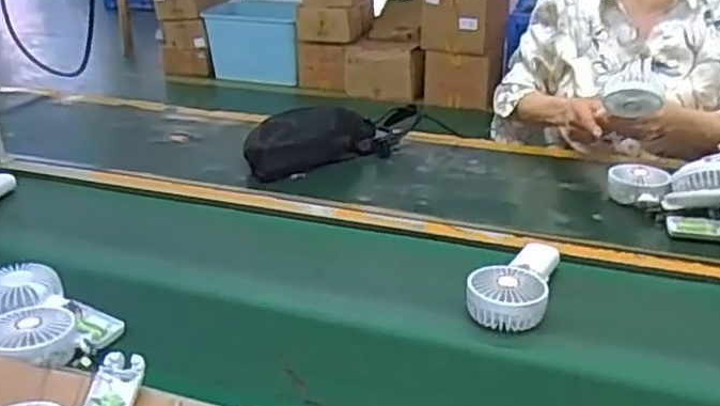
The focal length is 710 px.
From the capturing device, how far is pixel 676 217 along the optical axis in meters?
0.985

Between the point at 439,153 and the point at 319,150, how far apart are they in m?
0.222

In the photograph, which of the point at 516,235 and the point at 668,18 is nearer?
the point at 516,235

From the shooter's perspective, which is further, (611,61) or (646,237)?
(611,61)

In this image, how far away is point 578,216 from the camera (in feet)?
3.586

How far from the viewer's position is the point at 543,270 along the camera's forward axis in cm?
85.4

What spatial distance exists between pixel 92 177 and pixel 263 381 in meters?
0.640

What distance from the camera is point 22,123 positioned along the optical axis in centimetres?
141.7

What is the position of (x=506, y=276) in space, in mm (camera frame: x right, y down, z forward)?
(164, 82, 795)

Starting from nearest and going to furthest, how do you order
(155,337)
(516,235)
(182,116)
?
(155,337) < (516,235) < (182,116)

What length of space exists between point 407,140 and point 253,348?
0.648 meters

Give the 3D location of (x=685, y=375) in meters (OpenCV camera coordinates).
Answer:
(0.323, 0.171, 0.708)

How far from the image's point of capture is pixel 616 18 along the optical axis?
49.93 inches

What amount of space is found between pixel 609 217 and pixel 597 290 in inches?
10.81

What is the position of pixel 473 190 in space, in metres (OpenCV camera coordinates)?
(0.176, -0.019, 1.105)

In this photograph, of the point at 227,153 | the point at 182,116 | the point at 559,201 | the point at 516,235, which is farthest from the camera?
the point at 182,116

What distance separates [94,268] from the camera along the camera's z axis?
93.1cm

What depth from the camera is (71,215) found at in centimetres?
108.8

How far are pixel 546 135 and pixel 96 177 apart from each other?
856 mm

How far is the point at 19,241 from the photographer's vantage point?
3.318 feet

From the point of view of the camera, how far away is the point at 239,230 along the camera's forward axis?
1.007 metres

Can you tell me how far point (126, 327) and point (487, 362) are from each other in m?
0.397

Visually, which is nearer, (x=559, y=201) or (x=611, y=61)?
(x=559, y=201)
